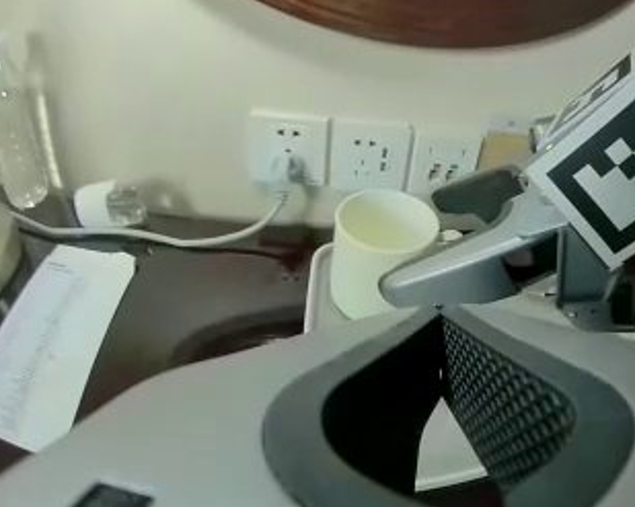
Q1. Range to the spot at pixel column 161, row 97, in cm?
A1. 34.2 centimetres

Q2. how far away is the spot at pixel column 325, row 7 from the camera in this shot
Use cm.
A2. 23.6 centimetres

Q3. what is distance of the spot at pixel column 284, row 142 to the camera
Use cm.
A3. 35.2 centimetres

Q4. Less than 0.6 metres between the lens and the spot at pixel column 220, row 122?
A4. Yes

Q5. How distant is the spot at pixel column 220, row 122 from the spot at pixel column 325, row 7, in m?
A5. 0.179 metres

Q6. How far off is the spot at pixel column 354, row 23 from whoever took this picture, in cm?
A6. 24.3 centimetres

